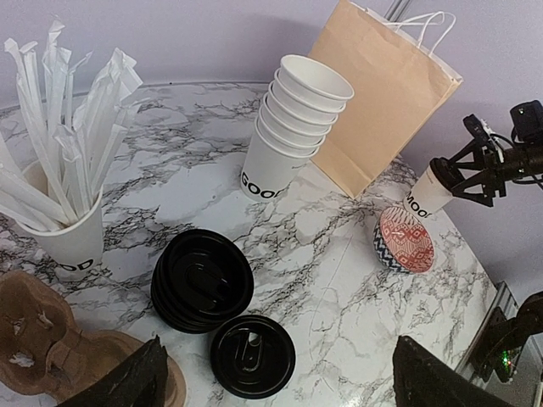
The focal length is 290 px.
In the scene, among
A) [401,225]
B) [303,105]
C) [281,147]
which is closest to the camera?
[303,105]

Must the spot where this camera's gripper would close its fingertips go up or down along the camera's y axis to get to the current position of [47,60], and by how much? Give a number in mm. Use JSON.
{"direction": "up", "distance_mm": 151}

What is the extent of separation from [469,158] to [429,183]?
115 mm

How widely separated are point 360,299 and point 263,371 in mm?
176

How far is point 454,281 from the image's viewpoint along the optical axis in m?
0.480

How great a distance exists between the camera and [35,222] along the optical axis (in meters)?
0.155

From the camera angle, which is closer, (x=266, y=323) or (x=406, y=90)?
(x=266, y=323)

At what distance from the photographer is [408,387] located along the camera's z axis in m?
0.077

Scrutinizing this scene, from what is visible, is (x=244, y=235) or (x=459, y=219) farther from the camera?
(x=459, y=219)

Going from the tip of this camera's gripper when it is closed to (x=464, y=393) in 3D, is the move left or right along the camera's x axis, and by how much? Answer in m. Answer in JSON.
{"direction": "right", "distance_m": 0.047}

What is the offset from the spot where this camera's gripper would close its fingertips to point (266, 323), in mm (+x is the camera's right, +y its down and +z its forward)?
(-12, 67, 192)

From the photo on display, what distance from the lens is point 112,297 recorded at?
261 mm

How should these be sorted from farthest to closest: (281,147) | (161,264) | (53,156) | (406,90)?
(406,90)
(281,147)
(161,264)
(53,156)

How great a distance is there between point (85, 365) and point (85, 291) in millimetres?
93

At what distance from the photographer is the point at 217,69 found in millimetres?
560

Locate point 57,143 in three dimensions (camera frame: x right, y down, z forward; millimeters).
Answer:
(-144, -43, 147)

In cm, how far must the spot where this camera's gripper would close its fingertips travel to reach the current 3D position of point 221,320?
15.0

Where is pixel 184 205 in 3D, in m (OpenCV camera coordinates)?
(-0.121, -0.005, 0.363)

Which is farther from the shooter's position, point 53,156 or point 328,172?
point 328,172

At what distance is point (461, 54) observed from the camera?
536 millimetres

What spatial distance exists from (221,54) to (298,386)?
0.597m

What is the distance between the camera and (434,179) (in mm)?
470

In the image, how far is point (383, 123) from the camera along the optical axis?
397 mm

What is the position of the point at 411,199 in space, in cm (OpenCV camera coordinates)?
(27.2, -1.9, 53.4)

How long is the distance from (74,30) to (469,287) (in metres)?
0.877

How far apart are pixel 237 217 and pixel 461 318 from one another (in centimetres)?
44.1

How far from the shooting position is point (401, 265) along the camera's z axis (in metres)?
0.373
